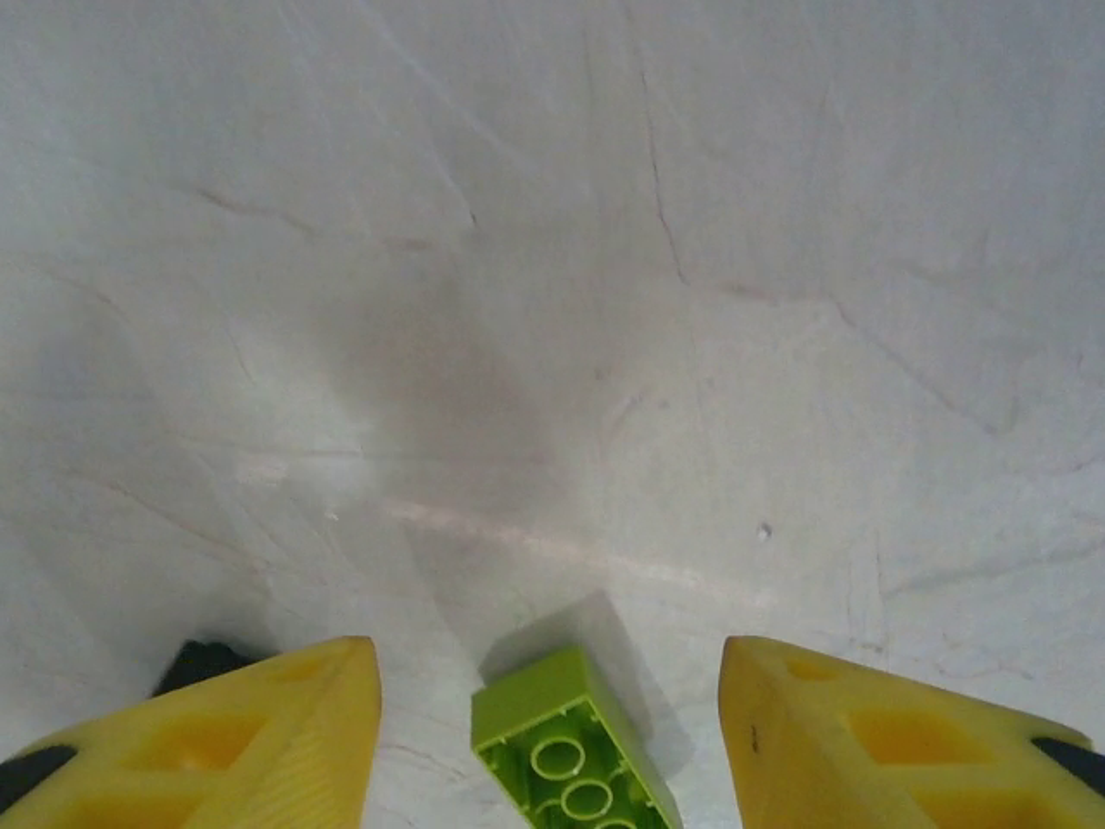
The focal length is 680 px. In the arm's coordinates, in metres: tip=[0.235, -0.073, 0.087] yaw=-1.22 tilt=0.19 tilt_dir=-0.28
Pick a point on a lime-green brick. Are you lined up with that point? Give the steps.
Lime-green brick: at (572, 760)
Going straight down, the gripper lands at: (510, 476)
Offset right in the picture: about 0.012 m
Offset up in the picture: about -0.069 m
Picture right, in the arm's axes = (cos(yaw), sin(yaw)) = (cos(-1.22), sin(-1.22)) = (0.344, -0.939)
Picture up, in the arm's axes = (-sin(yaw), cos(yaw)) = (0.939, 0.344)
Move = offset right * picture right + offset up * picture up = 0.012 * (0.344, -0.939) + (-0.069) * (0.939, 0.344) = (-0.061, -0.035) m
New position = tip + move = (0.235, -0.073) + (-0.061, -0.035) = (0.174, -0.108) m
Distance to move = sqrt((-0.061)^2 + (-0.035)^2) = 0.070 m
Lined up (within 0.02 m)? 0.070 >= 0.02, so no
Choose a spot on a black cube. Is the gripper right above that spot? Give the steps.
Black cube: at (199, 660)
Going straight down, the gripper lands at: (510, 476)
Offset right in the picture: about -0.074 m
Offset up in the picture: about -0.039 m
Picture right, in the arm's axes = (cos(yaw), sin(yaw)) = (cos(-1.22), sin(-1.22)) = (0.344, -0.939)
Picture up, in the arm's axes = (-sin(yaw), cos(yaw)) = (0.939, 0.344)
Move = offset right * picture right + offset up * picture up = -0.074 * (0.344, -0.939) + (-0.039) * (0.939, 0.344) = (-0.062, 0.056) m
New position = tip + move = (0.235, -0.073) + (-0.062, 0.056) = (0.173, -0.017) m
Distance to move = sqrt((-0.062)^2 + 0.056^2) = 0.084 m
Lined up (within 0.02 m)? 0.084 >= 0.02, so no
